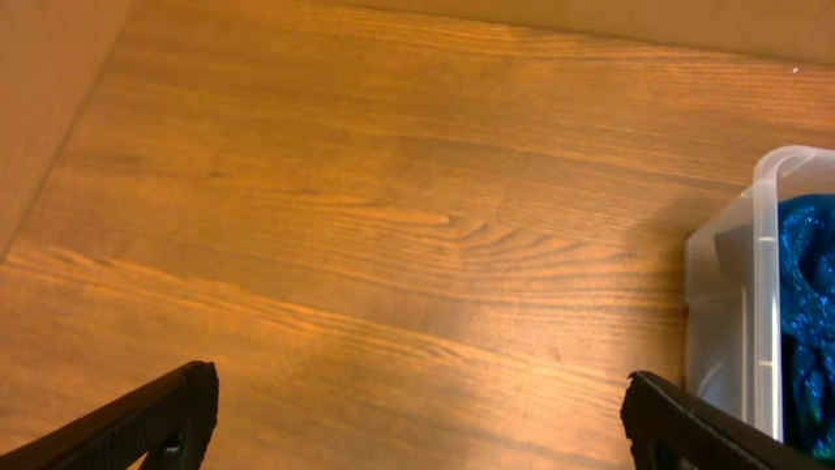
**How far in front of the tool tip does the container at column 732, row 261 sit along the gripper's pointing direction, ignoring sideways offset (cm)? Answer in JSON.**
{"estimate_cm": 20.7}

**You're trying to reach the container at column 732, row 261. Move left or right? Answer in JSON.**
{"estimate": "right"}

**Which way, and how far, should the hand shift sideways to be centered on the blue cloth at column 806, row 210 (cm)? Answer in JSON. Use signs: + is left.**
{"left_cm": -25.7}

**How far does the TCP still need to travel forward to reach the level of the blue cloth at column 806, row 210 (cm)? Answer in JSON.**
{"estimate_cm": 18.6}

